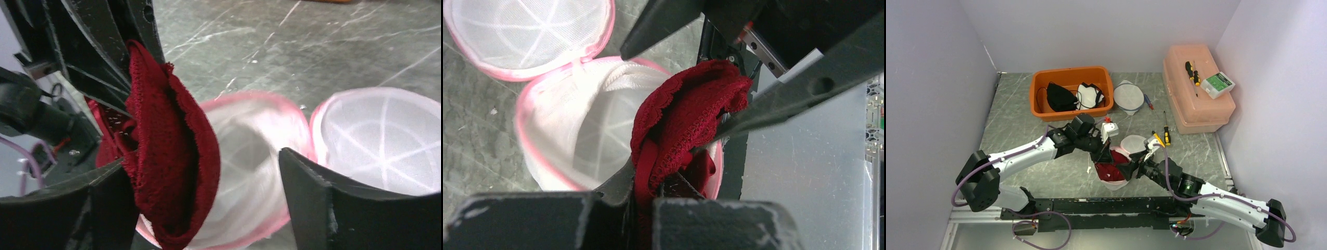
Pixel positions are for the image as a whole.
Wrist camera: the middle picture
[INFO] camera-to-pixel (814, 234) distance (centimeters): 42.9
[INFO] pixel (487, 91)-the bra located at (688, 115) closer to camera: bra located at (688, 115)
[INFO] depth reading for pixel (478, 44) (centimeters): 22.4
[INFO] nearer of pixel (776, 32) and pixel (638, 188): pixel (638, 188)
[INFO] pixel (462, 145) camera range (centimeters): 21.4
